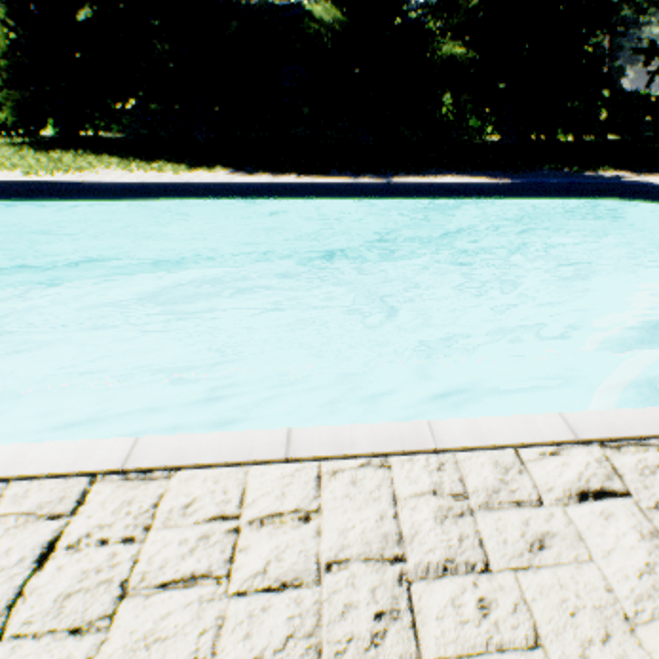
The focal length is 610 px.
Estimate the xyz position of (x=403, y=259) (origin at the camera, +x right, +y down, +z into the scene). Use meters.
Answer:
(1.71, -1.59, 13.36)

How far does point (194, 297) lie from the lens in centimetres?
1368

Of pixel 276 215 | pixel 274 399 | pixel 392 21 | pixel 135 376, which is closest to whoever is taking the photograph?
pixel 274 399

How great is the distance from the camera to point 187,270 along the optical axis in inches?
530

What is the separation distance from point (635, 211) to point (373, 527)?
482 inches

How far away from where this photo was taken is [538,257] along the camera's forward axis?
43.8ft

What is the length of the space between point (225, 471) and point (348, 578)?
3.37ft

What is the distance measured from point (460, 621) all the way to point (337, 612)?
1.59 feet

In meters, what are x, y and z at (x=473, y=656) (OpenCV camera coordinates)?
(0.54, 1.19, 2.23)

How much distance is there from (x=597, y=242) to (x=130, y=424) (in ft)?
33.9

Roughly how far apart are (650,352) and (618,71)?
75.7 m

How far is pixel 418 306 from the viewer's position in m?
12.2

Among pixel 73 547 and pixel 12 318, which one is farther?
pixel 12 318

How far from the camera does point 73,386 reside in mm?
10255

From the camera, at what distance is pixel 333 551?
2.78 meters

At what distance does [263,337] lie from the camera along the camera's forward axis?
1142 centimetres

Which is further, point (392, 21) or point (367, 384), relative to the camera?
point (392, 21)

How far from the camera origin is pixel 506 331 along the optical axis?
1063 centimetres

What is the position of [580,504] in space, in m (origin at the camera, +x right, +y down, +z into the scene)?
(1.26, 0.87, 2.94)

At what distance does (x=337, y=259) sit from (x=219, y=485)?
1037 cm

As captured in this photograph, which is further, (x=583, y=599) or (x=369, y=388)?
(x=369, y=388)

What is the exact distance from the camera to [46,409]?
9.62 metres

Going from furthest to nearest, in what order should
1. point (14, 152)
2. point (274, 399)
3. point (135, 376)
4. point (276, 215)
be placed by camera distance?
point (14, 152)
point (276, 215)
point (135, 376)
point (274, 399)
